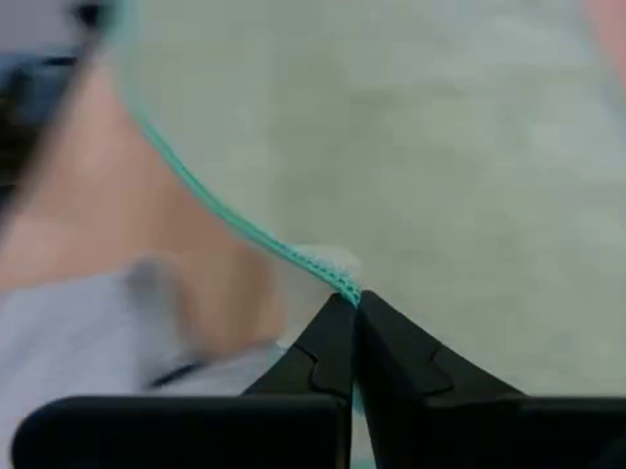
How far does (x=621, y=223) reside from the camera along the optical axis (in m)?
0.23

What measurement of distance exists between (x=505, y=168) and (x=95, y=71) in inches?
11.92

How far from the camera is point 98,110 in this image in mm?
306

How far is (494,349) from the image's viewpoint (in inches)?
8.41

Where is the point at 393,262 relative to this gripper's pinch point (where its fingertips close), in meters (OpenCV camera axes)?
(0.035, -0.003, 0.128)

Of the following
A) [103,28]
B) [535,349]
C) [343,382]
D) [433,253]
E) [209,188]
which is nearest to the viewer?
[343,382]

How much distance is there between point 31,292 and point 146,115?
0.14 meters

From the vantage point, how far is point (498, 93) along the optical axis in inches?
10.75

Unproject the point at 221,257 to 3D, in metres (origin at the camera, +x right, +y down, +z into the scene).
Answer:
(-0.054, 0.014, 0.250)

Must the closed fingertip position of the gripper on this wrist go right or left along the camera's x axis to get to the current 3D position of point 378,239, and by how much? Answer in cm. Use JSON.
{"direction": "right", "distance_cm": 2.8}

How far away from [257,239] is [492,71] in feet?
0.62

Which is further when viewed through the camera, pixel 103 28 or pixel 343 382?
pixel 103 28

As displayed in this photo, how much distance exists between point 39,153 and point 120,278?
0.428 feet

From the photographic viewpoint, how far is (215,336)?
0.23 m

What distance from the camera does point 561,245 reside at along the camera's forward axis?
231 millimetres

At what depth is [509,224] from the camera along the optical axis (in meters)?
0.24

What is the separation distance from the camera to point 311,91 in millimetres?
290

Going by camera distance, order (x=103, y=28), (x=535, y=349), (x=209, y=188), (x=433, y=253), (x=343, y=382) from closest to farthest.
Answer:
(x=343, y=382), (x=535, y=349), (x=433, y=253), (x=209, y=188), (x=103, y=28)

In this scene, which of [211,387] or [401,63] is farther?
[401,63]

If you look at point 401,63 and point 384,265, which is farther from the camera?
point 401,63

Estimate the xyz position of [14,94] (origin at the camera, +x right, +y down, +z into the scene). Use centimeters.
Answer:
(-19.8, -9.3, 27.8)

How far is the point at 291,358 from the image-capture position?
0.07m

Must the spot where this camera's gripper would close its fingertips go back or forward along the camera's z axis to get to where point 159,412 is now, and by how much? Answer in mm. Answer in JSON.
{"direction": "back", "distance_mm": 74}

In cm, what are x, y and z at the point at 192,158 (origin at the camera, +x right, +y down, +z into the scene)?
(-8.0, -5.0, 28.0)

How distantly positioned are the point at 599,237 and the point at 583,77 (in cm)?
11.2

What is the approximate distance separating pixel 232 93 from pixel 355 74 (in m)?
0.09

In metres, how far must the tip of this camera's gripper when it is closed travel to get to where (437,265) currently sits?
0.14
